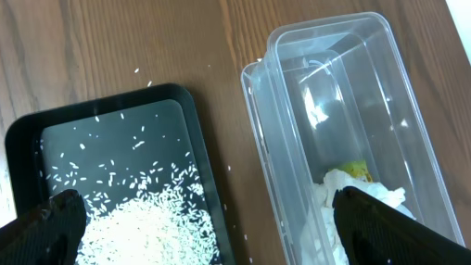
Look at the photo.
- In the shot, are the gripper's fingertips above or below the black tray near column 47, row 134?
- Below.
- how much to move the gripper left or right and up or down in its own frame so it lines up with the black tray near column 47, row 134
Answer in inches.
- 6.8 in left, 4.2 in down.
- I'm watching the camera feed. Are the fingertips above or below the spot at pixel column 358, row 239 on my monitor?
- Above.
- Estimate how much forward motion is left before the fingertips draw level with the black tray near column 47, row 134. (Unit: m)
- Around 0.203 m.
